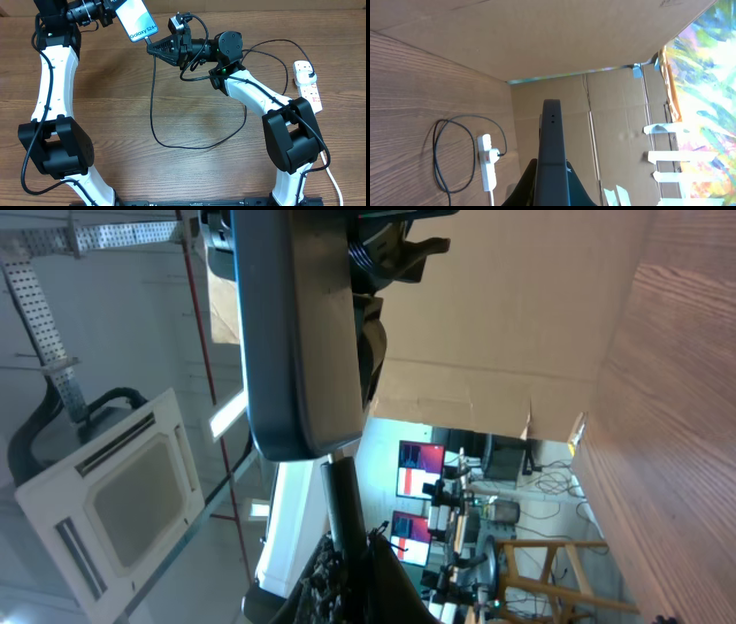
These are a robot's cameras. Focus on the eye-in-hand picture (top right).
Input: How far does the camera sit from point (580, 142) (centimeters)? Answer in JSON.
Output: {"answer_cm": 101.4}
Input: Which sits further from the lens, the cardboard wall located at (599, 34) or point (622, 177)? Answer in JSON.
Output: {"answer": "point (622, 177)"}
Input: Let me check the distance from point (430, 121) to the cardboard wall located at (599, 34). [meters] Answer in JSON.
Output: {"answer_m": 0.516}
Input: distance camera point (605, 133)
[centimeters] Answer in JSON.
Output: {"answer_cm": 99.8}
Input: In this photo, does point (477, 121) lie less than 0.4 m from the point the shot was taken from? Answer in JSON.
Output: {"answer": false}
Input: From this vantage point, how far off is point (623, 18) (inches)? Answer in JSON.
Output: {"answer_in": 18.0}
